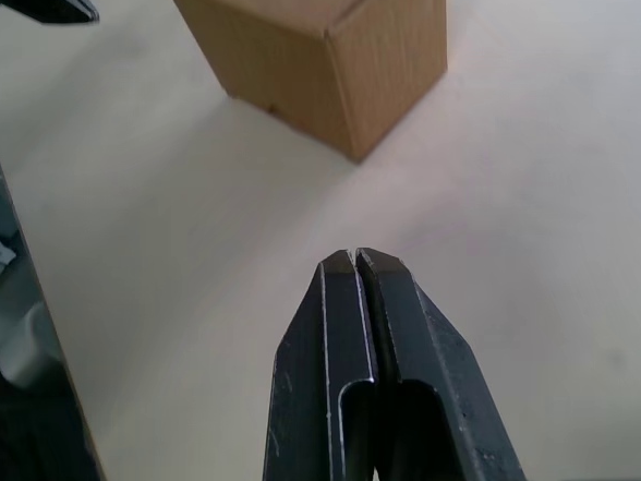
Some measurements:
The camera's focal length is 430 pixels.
<question>Tell me by how much point 381,14 is farther from the camera than point 466,346.</question>
<answer>0.083 meters farther.</answer>
<question>How much distance separates the camera from point 300,193?</question>
<answer>Around 0.185 meters.</answer>
<question>Work out how far point 597,460 is from the camera's viewpoint.</question>
<answer>0.107 meters or so.</answer>
<question>How far apart, point to point, are point 381,14 and point 597,460?</question>
<answer>Approximately 0.152 meters.</answer>
